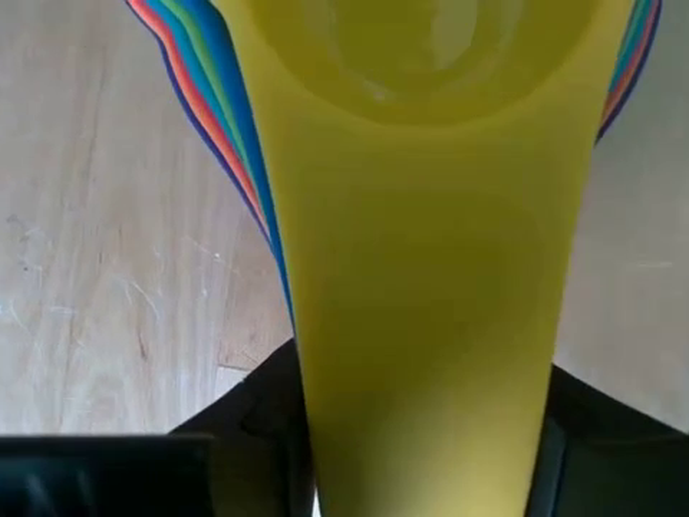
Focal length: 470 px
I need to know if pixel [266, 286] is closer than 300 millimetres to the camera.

yes

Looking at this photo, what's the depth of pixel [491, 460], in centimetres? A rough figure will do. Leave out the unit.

7

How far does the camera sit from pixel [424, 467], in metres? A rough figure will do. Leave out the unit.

0.07

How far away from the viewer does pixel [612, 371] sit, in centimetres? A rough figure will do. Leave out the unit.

14

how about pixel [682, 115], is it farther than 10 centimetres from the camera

yes

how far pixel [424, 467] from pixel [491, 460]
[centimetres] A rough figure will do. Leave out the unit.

1

